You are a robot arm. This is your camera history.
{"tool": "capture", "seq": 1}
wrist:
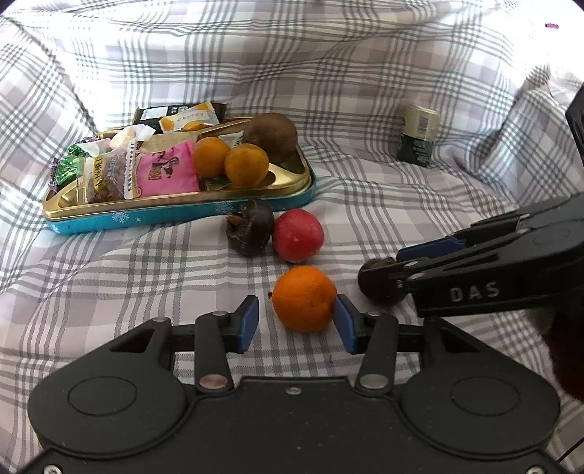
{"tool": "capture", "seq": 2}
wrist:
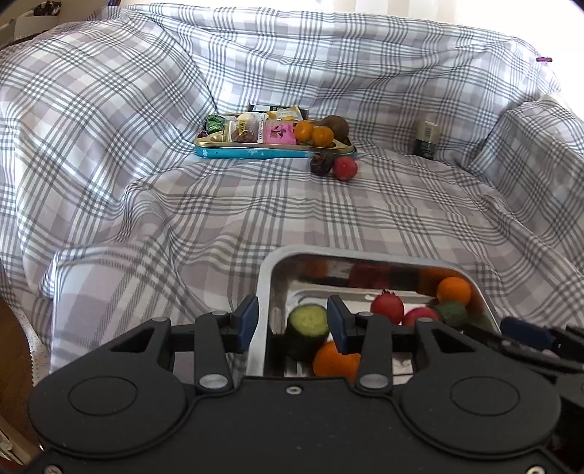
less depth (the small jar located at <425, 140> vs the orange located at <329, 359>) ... the orange
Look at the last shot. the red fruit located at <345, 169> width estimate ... 1.6 inches
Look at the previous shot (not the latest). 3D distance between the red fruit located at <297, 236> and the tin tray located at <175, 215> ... 4.4 inches
